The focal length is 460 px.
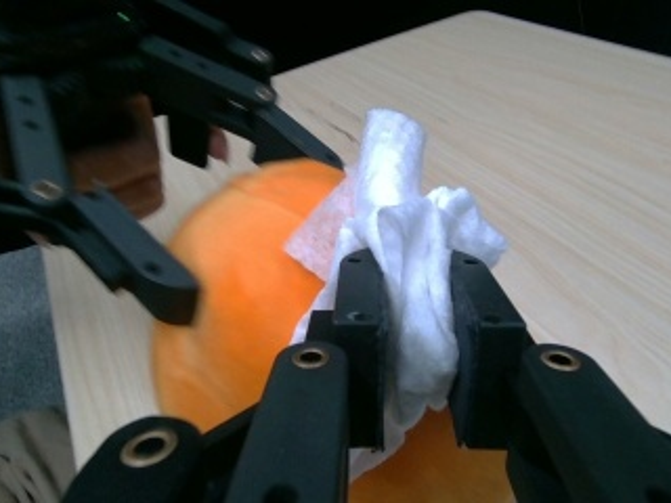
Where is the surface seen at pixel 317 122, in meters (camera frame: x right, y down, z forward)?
(-0.017, -0.125, 0.445)

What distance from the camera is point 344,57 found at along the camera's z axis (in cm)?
56.8

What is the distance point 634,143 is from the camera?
1.136ft

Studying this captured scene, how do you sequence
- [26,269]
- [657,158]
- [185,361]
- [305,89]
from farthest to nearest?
[26,269]
[305,89]
[657,158]
[185,361]

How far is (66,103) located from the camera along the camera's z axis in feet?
0.51

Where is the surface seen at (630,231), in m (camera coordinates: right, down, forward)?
(0.187, -0.013, 0.277)

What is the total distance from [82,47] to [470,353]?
0.511 ft

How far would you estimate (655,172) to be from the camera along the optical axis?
1.038 feet

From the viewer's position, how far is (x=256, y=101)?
158 millimetres

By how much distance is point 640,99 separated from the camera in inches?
15.56

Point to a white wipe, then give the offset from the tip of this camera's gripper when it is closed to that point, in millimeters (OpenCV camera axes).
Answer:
[412,242], offset (0, -8, -21)

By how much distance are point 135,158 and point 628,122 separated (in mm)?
384

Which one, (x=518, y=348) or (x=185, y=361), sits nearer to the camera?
(x=518, y=348)

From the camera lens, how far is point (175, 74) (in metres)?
0.16

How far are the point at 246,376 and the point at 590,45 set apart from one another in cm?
57.3

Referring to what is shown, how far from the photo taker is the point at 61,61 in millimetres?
152

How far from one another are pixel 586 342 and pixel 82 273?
12.56 inches

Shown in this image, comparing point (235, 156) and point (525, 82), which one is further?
point (525, 82)
